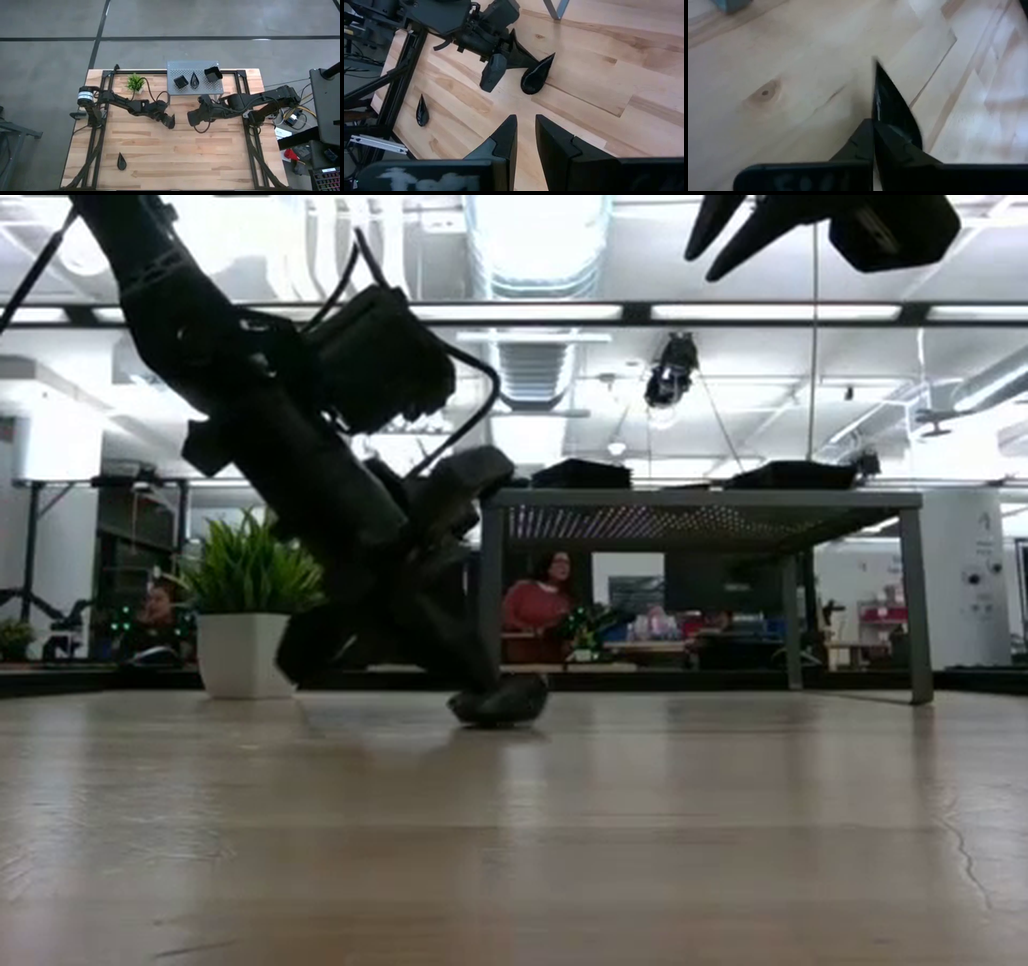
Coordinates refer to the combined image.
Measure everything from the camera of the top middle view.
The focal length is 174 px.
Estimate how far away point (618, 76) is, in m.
0.288
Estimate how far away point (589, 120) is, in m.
0.304
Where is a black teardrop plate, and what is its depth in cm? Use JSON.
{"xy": [536, 75], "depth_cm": 34.2}
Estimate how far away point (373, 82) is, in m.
0.487
